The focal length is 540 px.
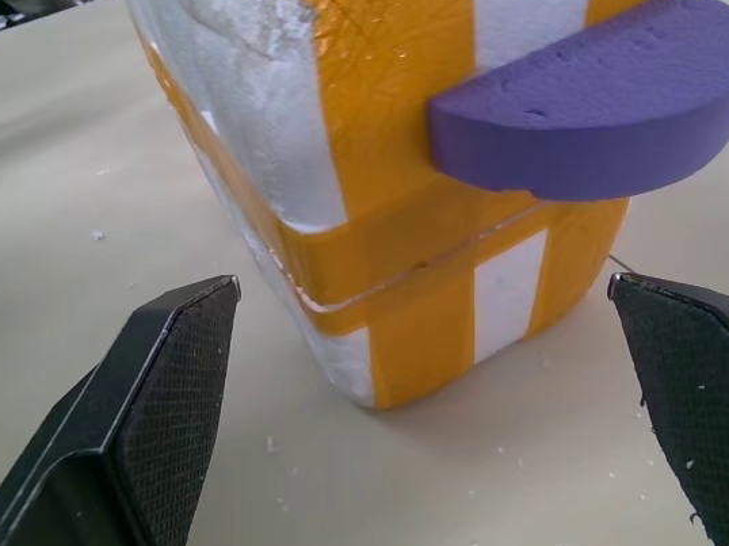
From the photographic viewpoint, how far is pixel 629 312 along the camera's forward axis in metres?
0.099

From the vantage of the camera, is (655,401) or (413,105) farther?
(413,105)

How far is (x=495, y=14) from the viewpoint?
125 millimetres

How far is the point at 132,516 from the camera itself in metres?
0.060

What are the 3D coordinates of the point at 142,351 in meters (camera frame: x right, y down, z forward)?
(-0.028, 0.010, 0.068)

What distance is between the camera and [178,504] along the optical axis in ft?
0.229

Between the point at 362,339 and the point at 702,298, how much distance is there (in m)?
0.135

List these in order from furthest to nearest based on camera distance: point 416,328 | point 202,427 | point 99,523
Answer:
point 416,328, point 202,427, point 99,523

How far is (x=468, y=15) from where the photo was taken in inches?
4.76

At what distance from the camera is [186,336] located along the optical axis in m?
0.076

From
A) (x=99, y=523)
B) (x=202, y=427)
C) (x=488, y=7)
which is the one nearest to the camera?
(x=99, y=523)

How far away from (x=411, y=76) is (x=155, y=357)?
88 mm

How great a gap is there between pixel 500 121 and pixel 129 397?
0.097 meters

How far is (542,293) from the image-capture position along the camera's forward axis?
25.2cm

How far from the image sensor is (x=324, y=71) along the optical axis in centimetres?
11.2

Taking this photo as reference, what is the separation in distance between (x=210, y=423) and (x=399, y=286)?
0.375ft

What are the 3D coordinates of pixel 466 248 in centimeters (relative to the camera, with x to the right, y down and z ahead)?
(3.7, -0.9, 19.4)

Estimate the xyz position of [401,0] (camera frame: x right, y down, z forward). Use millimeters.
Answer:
(8, -57, 110)

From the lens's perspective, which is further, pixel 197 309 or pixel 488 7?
pixel 488 7

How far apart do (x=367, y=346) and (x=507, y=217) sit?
0.071 m

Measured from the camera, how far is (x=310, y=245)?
15.4 cm

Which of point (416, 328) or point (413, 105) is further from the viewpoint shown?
point (416, 328)
